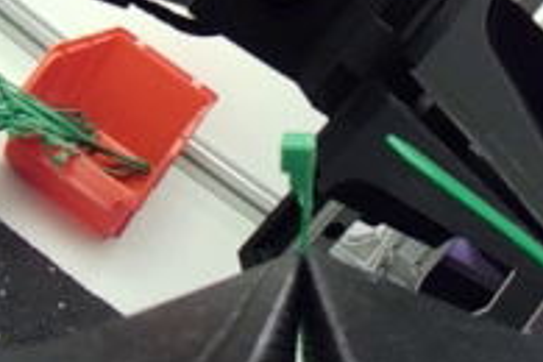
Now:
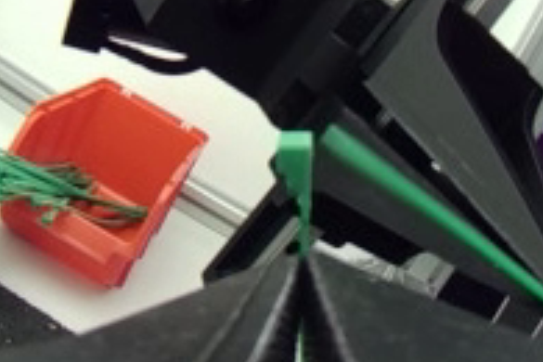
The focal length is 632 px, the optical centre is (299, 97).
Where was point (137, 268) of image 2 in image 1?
[136, 220]
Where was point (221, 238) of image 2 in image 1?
[224, 204]
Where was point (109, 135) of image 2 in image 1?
[118, 84]
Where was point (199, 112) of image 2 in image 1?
[211, 72]
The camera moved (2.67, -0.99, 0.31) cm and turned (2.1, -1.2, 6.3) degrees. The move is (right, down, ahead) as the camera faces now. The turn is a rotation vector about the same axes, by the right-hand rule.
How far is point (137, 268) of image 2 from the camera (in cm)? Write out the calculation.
Same point in image 1: (136, 220)
Lens distortion: too large to triangulate
Estimated depth ≈ 61.1 cm
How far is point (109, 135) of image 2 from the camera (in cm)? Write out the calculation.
Same point in image 1: (118, 84)
Lens distortion: too large to triangulate
Estimated depth ≈ 69.6 cm
